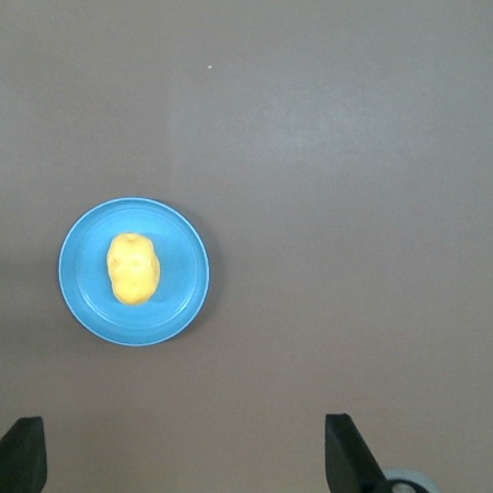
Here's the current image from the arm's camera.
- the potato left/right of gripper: Left
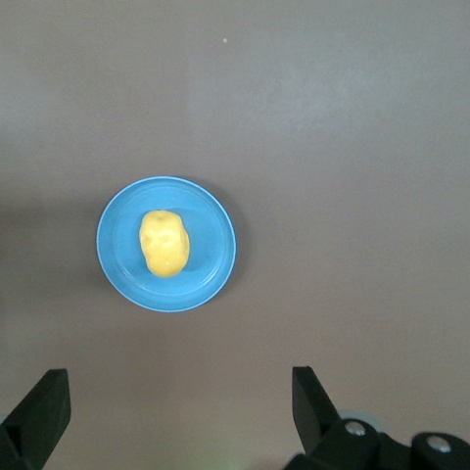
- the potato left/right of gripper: Left
